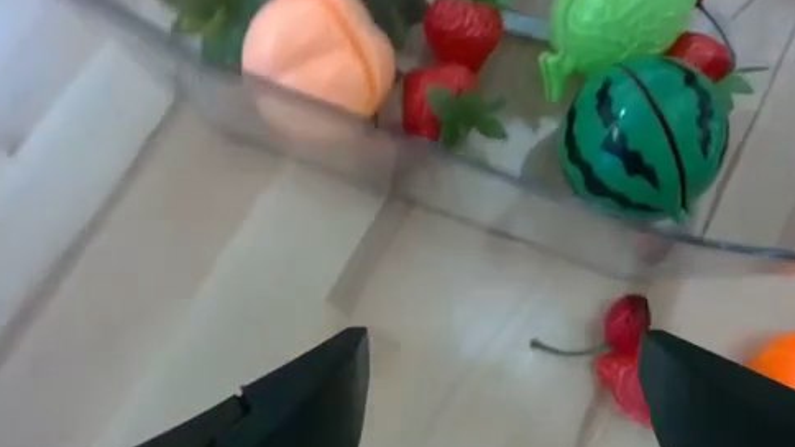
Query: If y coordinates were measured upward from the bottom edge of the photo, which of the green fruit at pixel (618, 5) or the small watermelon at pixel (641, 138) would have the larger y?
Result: The green fruit.
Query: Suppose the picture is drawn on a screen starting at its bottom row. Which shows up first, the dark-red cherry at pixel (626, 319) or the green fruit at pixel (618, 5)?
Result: The dark-red cherry.
